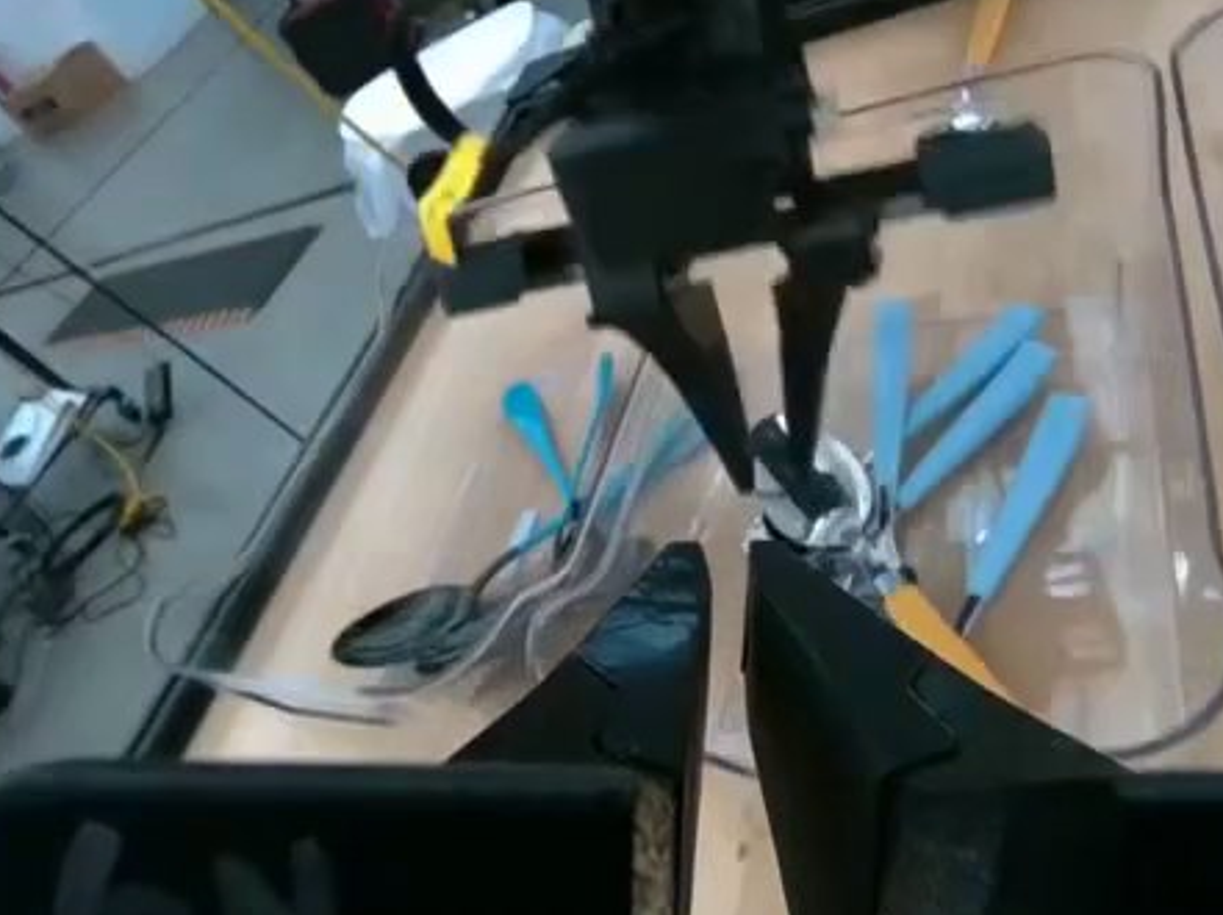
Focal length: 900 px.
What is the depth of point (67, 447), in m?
2.900
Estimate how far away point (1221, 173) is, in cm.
38.9
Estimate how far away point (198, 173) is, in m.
4.315
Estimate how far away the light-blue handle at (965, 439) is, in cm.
36.7
